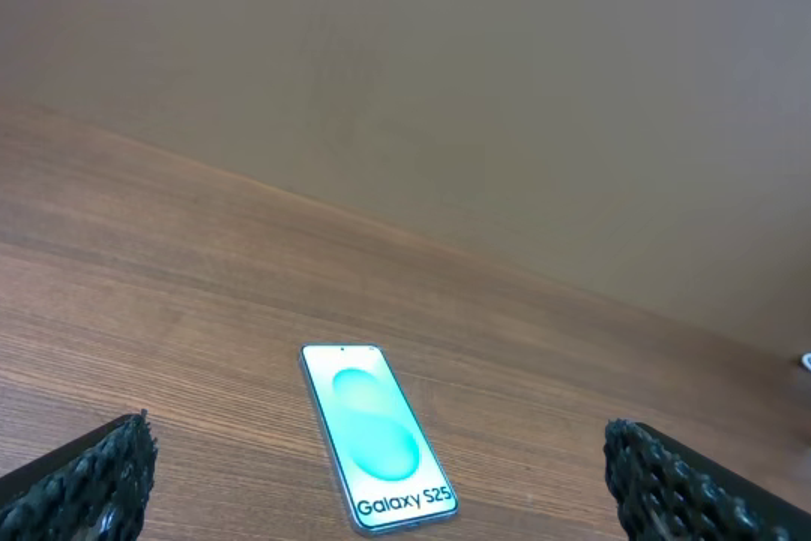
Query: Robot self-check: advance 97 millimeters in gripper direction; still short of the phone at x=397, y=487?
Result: Yes.
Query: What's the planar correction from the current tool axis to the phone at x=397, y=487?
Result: 5 millimeters right / 172 millimeters down.
